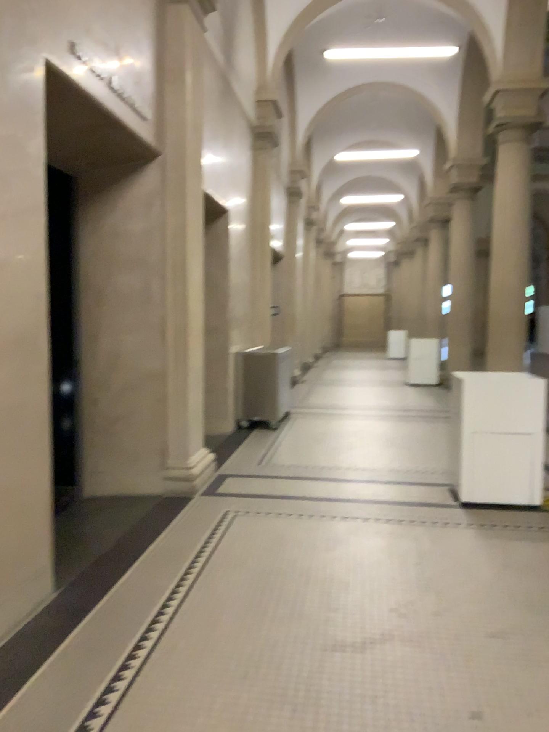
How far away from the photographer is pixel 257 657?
2646 mm

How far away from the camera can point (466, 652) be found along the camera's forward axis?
270cm

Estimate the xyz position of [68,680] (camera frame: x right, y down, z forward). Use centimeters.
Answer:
(-83, 128, 247)

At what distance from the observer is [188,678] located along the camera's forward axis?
2506 millimetres

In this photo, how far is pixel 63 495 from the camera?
480 cm

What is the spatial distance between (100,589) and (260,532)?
4.02ft

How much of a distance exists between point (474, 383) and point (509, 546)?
1164 millimetres

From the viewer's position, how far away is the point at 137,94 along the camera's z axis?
4.31 meters

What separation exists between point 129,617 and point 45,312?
5.17ft

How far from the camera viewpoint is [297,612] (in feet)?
10.0

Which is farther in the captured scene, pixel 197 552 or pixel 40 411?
pixel 197 552

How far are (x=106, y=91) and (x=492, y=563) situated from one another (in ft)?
12.1

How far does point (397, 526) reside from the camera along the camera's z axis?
172 inches

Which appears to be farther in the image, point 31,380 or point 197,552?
point 197,552

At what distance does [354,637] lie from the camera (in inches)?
111

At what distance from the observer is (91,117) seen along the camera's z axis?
3816 millimetres

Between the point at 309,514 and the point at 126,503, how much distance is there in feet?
4.79

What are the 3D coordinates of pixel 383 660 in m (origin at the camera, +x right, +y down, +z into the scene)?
(0.46, 1.27, 2.63)

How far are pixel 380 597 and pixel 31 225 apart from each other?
8.41ft

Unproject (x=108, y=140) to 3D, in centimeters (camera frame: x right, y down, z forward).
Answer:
(-114, -153, 422)
